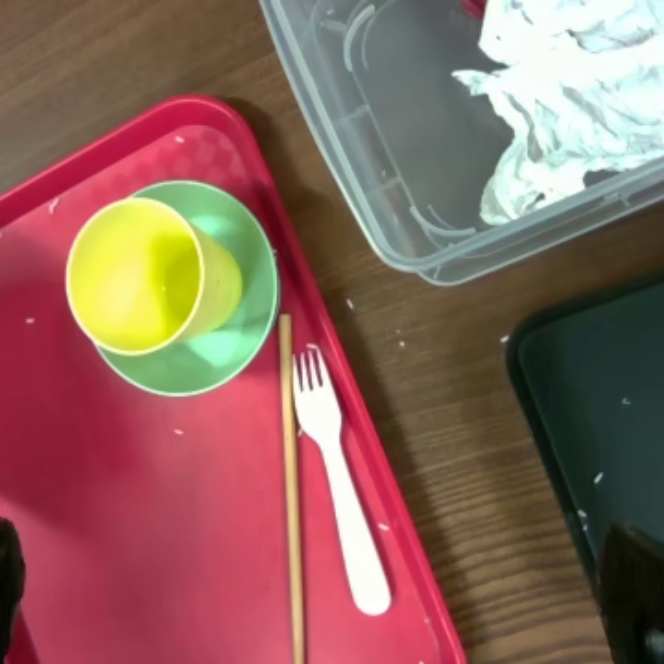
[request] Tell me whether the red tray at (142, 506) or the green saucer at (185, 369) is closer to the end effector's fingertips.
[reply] That would be the green saucer.
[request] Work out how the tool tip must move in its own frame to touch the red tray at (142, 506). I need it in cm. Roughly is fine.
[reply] In gripper coordinates, the offset from the fingertips to the red tray at (142, 506) is 11 cm to the left, 20 cm down and 24 cm forward.
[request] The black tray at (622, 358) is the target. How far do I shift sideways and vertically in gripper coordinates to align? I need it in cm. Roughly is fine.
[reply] To center the black tray at (622, 358) on the tool axis, the gripper moves 17 cm to the right and 8 cm down.
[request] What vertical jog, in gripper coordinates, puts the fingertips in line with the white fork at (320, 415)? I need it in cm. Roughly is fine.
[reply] For the arm to point straight at the white fork at (320, 415), its up/down shift in the gripper's frame is 12 cm down.
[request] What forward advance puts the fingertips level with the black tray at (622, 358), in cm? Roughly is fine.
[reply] 21 cm from the fingertips.
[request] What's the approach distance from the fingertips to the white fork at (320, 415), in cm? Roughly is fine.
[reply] 23 cm ahead.
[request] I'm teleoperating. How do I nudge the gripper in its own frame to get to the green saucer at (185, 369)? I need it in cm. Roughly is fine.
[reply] Move the gripper 7 cm to the left, 9 cm down and 23 cm forward.
